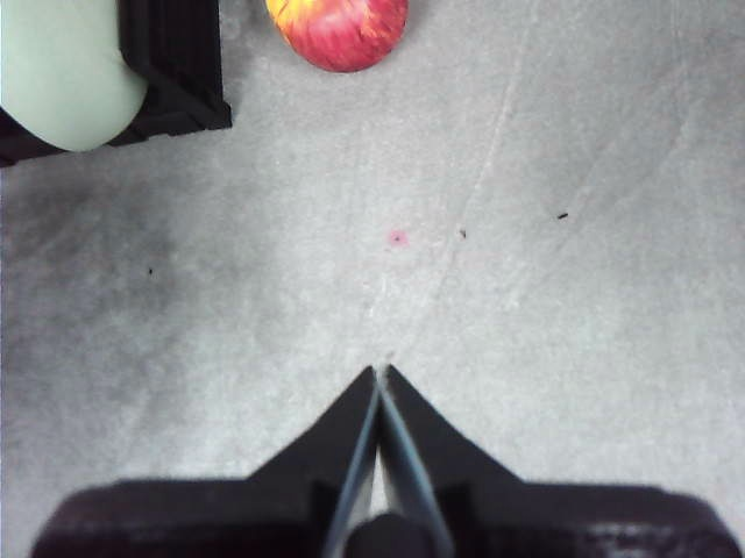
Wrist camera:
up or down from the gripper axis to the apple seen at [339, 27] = up
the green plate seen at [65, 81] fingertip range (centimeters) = 19
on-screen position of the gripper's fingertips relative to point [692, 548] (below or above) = above
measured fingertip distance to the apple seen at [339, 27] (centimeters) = 20
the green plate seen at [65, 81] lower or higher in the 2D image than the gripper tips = higher
